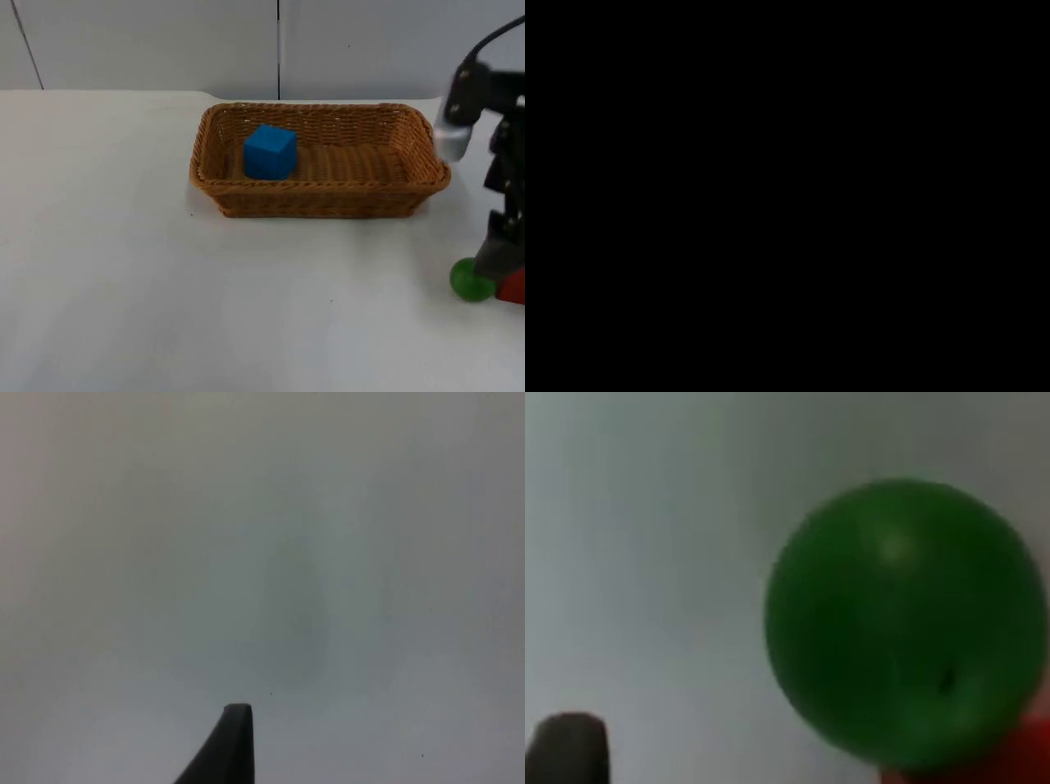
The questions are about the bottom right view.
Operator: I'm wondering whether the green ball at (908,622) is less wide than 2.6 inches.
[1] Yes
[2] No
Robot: 1
